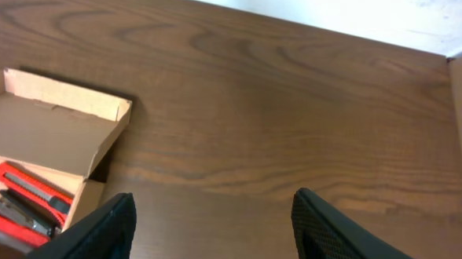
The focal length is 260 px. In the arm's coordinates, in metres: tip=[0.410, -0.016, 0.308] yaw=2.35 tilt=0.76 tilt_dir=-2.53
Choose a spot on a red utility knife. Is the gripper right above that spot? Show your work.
Red utility knife: at (38, 192)
Spot straight below the gripper: (180, 204)
Gap right in the picture ≈ -0.202 m
Gap up in the picture ≈ 0.015 m
Picture right, in the arm's axes = (cos(yaw), sin(yaw)) = (cos(2.35), sin(2.35)) = (-0.703, 0.711)
Picture up, in the arm's axes = (-sin(yaw), cos(yaw)) = (-0.711, -0.703)
Move = gap right * picture right + gap up * picture up = -0.202 * (-0.703, 0.711) + 0.015 * (-0.711, -0.703) = (0.131, -0.154) m
New position = tip + move = (0.410, -0.016) + (0.131, -0.154) = (0.541, -0.170) m
Length of the move = sqrt(0.131^2 + (-0.154)^2) = 0.202 m
Lined up (within 0.02 m)? 0.202 >= 0.02, so no
